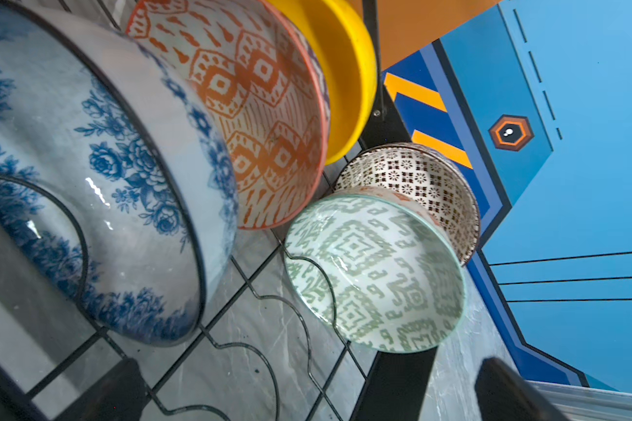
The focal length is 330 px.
Which of these two is farther away from the gripper's fingertips: the plain yellow bowl at pixel (345, 51) or the dark-white fine-patterned bowl at pixel (421, 178)?
a) the dark-white fine-patterned bowl
b) the plain yellow bowl

a

Which way must the orange-white geometric bowl at pixel (245, 98) move to reach the plain yellow bowl at pixel (345, 51), left or right?
a) right
b) left

a

quick one: in the image, would the orange-white geometric bowl at pixel (245, 98) go down or up to get to the pale green patterned bowl at pixel (370, 269)?
a) up
b) down

b

